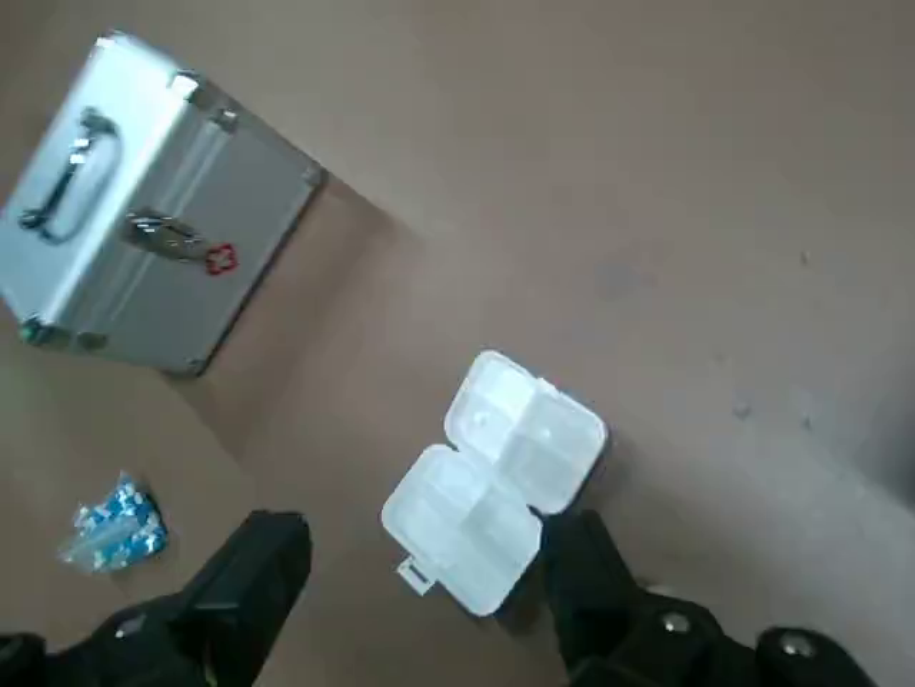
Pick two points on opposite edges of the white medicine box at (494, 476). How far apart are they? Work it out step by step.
Actual span: about 16.3 cm
Edge pixels: (421, 593), (552, 385)
Span in the image = sqrt((552 - 421)^2 + (593 - 385)^2) = 246 px
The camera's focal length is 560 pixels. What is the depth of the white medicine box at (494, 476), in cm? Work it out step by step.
Distance from the camera = focal length * actual span / span in the image = 560 * 16.3 / 246 = 37.1 cm
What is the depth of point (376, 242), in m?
0.499
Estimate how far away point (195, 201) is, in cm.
45.5
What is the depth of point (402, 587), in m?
0.414
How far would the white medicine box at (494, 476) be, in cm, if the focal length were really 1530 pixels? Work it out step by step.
Distance from the camera = focal length * actual span / span in the image = 1530 * 16.3 / 246 = 101.4 cm
